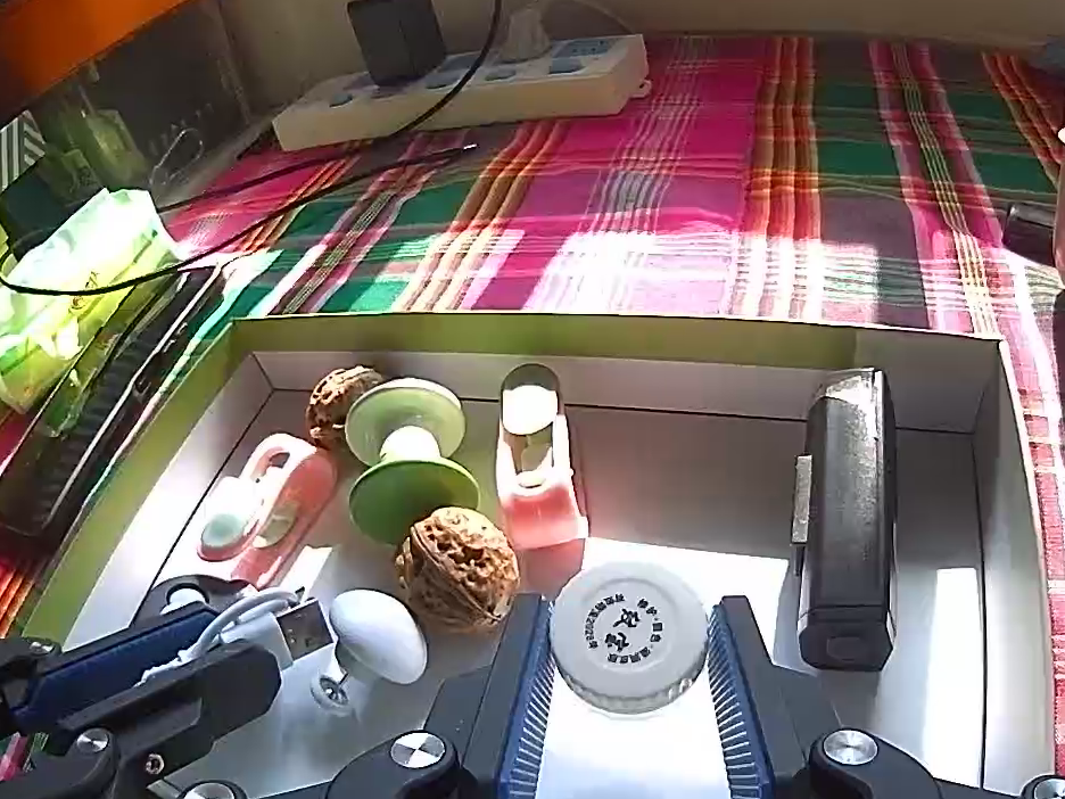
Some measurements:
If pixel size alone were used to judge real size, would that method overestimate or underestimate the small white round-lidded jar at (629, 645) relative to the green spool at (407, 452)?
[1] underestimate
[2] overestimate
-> 2
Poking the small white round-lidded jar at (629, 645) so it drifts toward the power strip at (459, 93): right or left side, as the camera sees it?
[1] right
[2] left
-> 1
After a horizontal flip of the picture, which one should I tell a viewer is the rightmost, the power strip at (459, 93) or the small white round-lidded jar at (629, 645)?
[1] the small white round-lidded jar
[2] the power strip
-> 2
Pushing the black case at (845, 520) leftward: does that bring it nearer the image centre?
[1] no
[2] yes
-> 2
